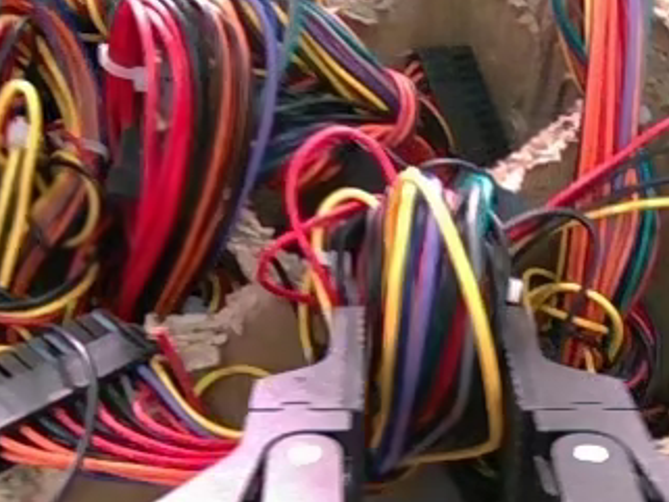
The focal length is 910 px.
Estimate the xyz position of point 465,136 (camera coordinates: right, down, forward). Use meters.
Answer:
(0.040, -0.034, 0.276)

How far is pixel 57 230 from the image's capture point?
0.719 feet

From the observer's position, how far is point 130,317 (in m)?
0.219

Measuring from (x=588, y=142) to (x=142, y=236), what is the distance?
100 millimetres

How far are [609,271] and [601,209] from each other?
0.015 metres

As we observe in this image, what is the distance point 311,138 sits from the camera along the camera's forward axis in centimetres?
20.3

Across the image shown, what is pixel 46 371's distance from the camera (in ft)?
0.572

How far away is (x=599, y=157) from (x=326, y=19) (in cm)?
7.1

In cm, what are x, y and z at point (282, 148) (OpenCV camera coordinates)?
(-1.2, -2.3, 21.1)

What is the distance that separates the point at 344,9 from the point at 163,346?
122mm

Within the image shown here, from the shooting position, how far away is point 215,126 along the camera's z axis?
7.31 inches

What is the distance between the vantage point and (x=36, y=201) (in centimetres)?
21.9

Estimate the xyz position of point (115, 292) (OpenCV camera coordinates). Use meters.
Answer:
(-0.053, 0.010, 0.221)

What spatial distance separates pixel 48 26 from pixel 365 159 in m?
0.081

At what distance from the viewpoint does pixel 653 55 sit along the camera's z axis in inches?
8.69

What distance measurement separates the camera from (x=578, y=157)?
21.1cm

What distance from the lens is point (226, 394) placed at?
19.5cm
